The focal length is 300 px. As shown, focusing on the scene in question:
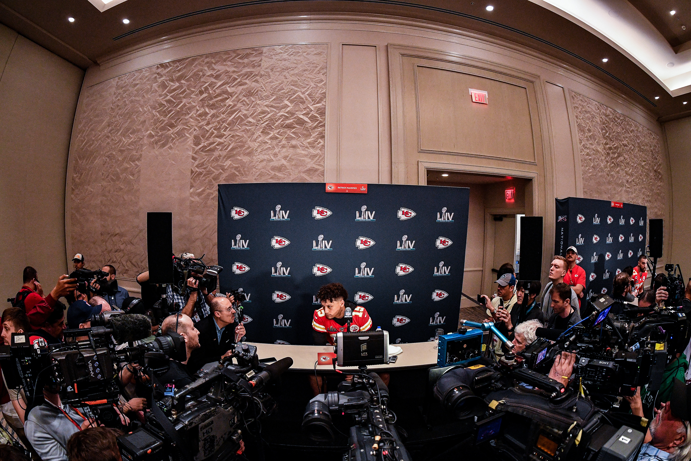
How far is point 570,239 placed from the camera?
232 inches

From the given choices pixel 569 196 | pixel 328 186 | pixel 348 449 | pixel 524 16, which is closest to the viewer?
pixel 348 449

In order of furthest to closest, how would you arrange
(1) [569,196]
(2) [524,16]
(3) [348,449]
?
(1) [569,196] → (2) [524,16] → (3) [348,449]

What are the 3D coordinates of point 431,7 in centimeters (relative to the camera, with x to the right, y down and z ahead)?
(145, -374, 505)

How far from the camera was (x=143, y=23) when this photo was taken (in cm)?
525

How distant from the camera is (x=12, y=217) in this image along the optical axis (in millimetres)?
5418

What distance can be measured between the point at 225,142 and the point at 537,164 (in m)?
5.94

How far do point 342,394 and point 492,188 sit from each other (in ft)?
21.5

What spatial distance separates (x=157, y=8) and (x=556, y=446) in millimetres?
7054

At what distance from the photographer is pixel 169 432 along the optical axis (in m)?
1.37

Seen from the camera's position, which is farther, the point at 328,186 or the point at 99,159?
the point at 99,159

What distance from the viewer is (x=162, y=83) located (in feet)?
17.9

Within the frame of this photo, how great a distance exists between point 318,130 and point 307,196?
133 centimetres

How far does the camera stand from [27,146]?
5.65m

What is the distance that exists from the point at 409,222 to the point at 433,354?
204 centimetres

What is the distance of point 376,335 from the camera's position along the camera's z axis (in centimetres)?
216

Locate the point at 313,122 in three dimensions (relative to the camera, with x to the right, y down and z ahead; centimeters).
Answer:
(-53, -178, 498)

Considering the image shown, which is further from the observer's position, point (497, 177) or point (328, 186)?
point (497, 177)

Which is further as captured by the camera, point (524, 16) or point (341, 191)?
point (524, 16)

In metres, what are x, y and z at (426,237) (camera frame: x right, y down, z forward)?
(1.23, 0.10, 4.57)

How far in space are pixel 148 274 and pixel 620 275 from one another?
6.71 m

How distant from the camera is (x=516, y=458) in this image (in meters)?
1.48

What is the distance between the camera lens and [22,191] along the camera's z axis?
18.3 feet
